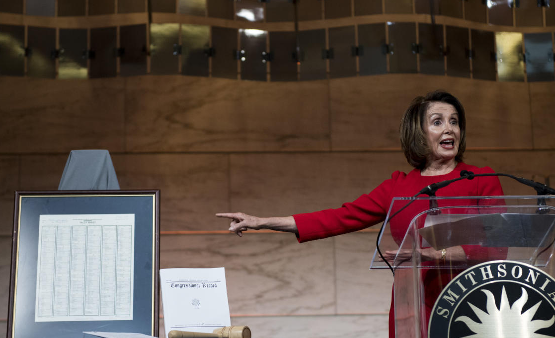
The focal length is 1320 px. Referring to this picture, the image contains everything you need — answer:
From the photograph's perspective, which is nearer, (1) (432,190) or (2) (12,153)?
(1) (432,190)

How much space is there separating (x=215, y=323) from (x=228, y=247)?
19.5 ft

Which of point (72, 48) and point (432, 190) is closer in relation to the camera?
point (432, 190)

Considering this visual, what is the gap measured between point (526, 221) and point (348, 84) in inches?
305

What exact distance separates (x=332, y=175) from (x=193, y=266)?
144 centimetres

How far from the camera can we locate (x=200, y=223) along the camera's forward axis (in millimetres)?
10330

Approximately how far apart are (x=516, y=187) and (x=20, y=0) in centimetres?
441

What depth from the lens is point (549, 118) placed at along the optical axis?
10.9 meters

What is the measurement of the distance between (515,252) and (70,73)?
8017mm

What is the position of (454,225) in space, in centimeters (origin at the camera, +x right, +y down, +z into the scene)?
(44, 14, 325)

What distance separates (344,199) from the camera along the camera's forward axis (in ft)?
34.4

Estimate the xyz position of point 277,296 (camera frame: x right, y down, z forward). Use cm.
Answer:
(0, 96, 1001)

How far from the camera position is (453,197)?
128 inches

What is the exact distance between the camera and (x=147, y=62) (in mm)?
10904

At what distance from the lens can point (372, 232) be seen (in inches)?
403

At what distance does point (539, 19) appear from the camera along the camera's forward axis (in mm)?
11587

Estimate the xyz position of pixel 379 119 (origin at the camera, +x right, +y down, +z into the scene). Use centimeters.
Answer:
(84, -41, 1083)

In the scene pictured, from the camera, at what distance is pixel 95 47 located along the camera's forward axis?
1095 centimetres

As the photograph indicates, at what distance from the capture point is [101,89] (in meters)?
10.8

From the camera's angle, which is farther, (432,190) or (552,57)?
(552,57)

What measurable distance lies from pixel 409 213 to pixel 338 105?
7.26 metres
